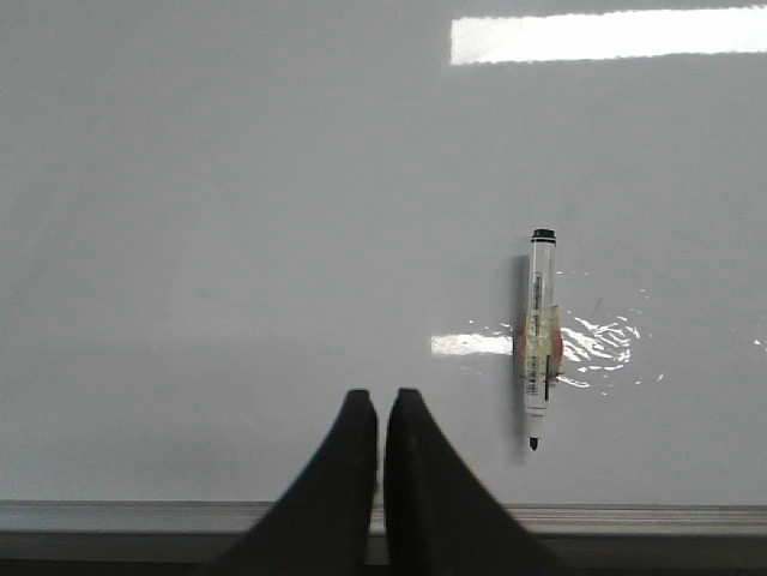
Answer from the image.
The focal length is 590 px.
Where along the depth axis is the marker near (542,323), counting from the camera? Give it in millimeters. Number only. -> 367
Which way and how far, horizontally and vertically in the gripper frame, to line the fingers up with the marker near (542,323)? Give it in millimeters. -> 102 right, 91 down
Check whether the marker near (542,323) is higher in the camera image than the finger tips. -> yes
